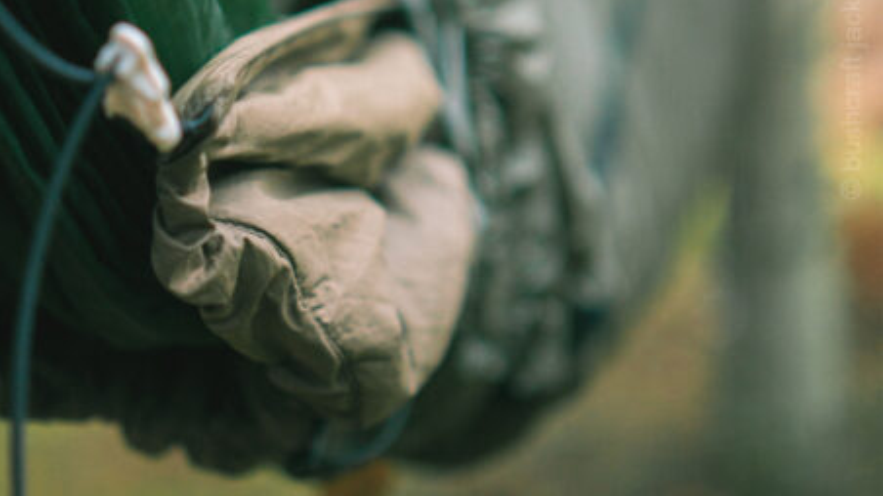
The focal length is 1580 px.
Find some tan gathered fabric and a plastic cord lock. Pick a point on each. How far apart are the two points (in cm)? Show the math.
Tan gathered fabric: pixel (321, 211), depth ≈ 57.8 cm
Plastic cord lock: pixel (139, 86), depth ≈ 49.1 cm
Gap in the image plane ≈ 7.3 cm
Depth gap = 57.8 - 49.1 = 8.7 cm
Total distance = √(gap in the image plane² + depth gap²) = √(7.3² + 8.7²) = 11.4 cm
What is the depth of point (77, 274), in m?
0.57
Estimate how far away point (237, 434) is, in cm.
66.3
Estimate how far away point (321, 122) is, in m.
0.59
